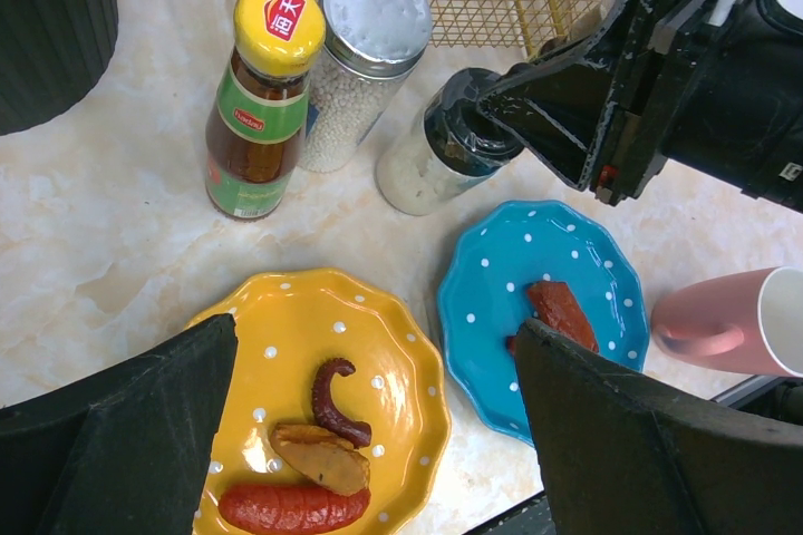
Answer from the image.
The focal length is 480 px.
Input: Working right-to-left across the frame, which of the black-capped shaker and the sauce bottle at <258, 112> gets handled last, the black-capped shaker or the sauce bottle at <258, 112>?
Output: The sauce bottle.
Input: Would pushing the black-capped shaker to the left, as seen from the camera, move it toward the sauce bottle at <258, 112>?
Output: Yes.
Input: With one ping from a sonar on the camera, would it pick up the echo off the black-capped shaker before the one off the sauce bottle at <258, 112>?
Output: No.
